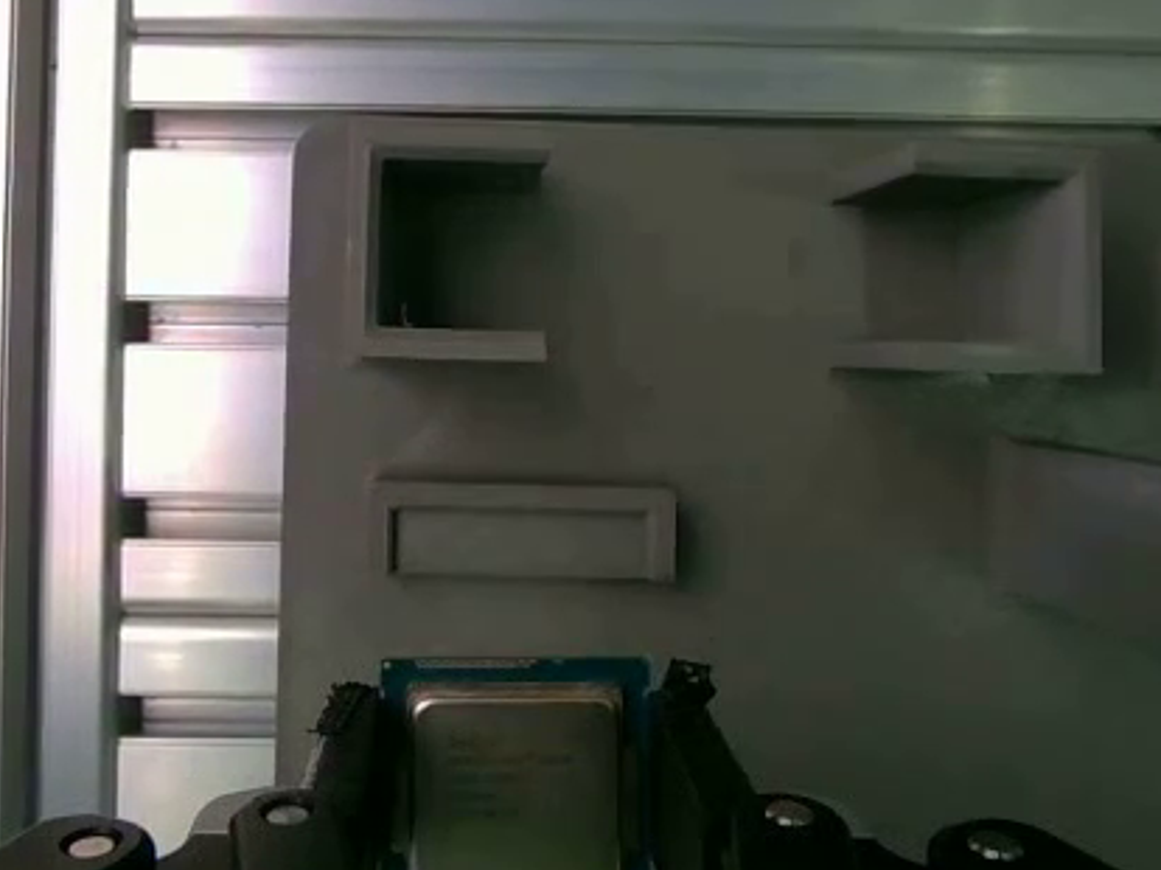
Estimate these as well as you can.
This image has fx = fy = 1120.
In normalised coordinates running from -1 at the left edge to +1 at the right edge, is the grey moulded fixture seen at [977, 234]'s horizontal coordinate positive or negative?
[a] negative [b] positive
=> b
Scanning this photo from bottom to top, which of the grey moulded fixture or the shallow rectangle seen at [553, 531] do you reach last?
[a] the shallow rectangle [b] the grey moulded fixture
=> b
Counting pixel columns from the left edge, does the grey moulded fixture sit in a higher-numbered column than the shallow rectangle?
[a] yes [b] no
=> a
